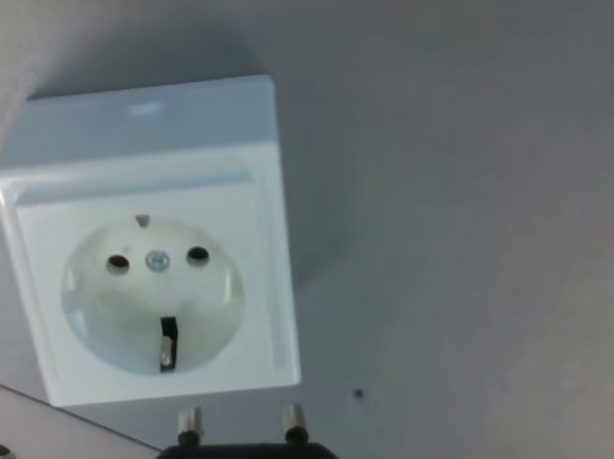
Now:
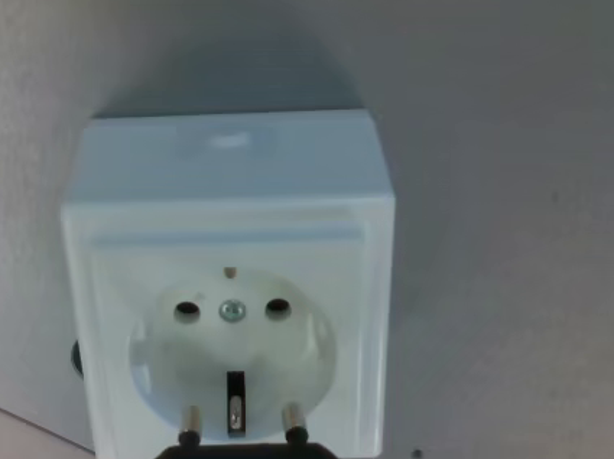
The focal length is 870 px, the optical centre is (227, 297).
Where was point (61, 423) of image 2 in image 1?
[31, 384]
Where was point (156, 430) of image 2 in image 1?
[98, 373]
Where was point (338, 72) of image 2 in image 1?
[242, 43]
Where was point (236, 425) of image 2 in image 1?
[166, 362]
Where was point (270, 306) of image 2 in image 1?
[191, 254]
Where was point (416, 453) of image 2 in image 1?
[357, 393]
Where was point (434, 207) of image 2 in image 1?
[344, 160]
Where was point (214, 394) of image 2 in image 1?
[148, 337]
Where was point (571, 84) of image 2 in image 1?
[453, 38]
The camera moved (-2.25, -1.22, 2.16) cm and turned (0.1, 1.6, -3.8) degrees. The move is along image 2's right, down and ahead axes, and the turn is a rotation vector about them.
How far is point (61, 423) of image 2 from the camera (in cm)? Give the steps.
In image 1: (31, 384)
Lens distortion: small
With the camera's turn undone = (31, 384) rotated by (-0.1, -1.6, 3.8) degrees = (0, 372)
Parallax in x = 0 - 61 = -61 px
Pixels from centre = 0 - 227 = -227 px
Depth = (focal length · move right - pixels from centre · move ahead) / parallax = (870 · (-2.25) - (-227) · 2.16) / (-61) = (-1957.5 - (-490.32)) / (-61) = -1467.18 / (-61) = 24.1 cm
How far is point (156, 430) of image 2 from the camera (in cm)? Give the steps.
In image 1: (98, 373)
Lens distortion: small
With the camera's turn undone = (98, 373) rotated by (-0.1, -1.6, 3.8) degrees = (68, 365)
Parallax in x = 68 - 156 = -88 px
Pixels from centre = 68 - 227 = -159 px
Depth = (focal length · move right - pixels from centre · move ahead) / parallax = (870 · (-2.25) - (-159) · 2.16) / (-88) = (-1957.5 - (-343.44)) / (-88) = -1614.06 / (-88) = 18.3 cm
